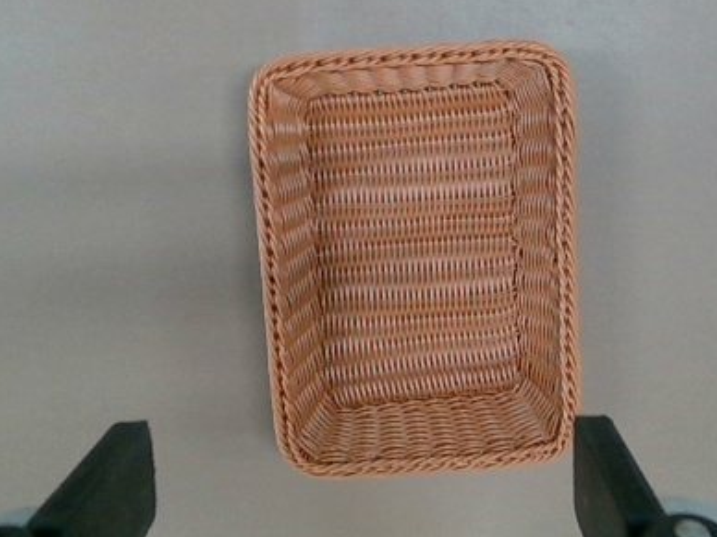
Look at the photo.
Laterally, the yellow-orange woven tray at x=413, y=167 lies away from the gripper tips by 1.6cm right.
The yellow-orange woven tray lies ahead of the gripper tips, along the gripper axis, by 44.0cm.
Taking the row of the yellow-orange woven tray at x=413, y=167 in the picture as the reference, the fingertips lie below it.
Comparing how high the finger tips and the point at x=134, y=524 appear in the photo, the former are higher.
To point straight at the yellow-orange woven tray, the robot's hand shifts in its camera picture up.
